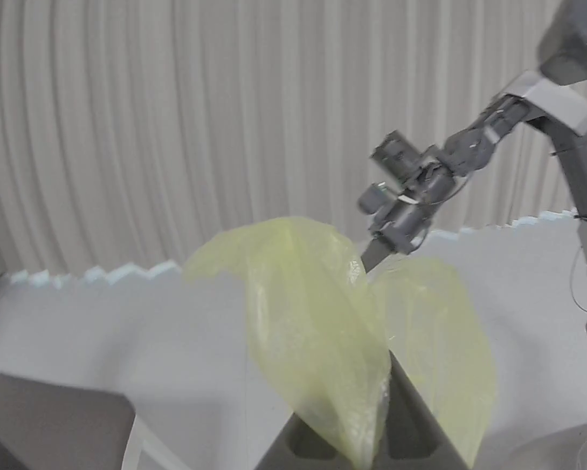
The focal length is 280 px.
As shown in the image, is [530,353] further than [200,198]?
No

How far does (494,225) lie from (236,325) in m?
1.65

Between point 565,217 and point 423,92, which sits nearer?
point 423,92

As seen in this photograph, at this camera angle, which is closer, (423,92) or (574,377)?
(574,377)

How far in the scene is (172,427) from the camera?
74.8 cm

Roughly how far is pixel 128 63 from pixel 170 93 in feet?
0.84

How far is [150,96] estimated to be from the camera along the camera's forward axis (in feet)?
3.61

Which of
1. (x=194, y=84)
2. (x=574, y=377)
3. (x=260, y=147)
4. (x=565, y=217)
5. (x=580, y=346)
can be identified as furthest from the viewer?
(x=565, y=217)

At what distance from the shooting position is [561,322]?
0.81 metres

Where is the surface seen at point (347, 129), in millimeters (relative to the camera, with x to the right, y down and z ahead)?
(252, -504, 1267)

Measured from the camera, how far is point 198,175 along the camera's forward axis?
130.7cm

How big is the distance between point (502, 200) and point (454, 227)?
0.36 metres

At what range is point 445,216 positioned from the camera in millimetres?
1522

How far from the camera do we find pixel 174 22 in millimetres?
1020

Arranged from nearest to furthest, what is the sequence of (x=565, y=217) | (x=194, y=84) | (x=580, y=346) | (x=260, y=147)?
(x=580, y=346) → (x=194, y=84) → (x=260, y=147) → (x=565, y=217)

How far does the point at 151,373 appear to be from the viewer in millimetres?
933

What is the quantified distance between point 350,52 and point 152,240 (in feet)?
4.43

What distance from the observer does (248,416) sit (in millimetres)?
777

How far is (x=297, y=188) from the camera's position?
4.477ft

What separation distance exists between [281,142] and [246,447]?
3.798ft

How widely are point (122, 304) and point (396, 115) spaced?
5.331ft

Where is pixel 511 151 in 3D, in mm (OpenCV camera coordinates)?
(1265, -476, 1269)

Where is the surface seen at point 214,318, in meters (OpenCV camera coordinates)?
(-0.336, 0.351, 1.174)
